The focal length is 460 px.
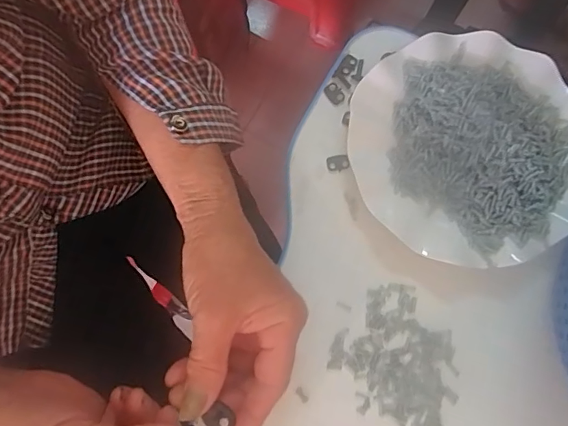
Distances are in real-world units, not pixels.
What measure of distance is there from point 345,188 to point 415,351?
0.134m

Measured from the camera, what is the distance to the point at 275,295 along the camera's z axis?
0.277 meters

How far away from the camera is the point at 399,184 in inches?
14.17

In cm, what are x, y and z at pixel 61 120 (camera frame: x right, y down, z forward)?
(-16.7, -7.0, 33.6)

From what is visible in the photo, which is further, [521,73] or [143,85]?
[521,73]

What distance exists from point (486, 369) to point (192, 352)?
218 mm

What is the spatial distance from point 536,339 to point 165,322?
0.354 metres

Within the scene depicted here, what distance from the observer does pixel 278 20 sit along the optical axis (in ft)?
3.521

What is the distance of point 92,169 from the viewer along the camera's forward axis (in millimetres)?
382

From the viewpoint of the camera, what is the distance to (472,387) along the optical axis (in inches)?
13.52

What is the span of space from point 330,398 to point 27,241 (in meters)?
0.265

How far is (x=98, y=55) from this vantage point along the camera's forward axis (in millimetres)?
329

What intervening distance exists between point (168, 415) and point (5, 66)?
0.783 feet

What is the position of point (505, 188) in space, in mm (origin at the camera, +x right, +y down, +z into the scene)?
(166, -19, 343)

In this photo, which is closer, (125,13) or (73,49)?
(125,13)

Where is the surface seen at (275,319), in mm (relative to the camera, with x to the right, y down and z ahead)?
(-5, 63, 273)

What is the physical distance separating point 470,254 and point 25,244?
34.6 centimetres

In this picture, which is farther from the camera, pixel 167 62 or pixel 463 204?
pixel 463 204

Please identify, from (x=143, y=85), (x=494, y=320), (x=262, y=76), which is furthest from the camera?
(x=262, y=76)

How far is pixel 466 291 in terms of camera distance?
0.354 meters

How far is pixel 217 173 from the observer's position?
0.302m

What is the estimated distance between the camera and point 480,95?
1.162 feet

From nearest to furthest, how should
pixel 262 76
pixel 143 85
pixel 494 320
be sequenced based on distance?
pixel 143 85, pixel 494 320, pixel 262 76
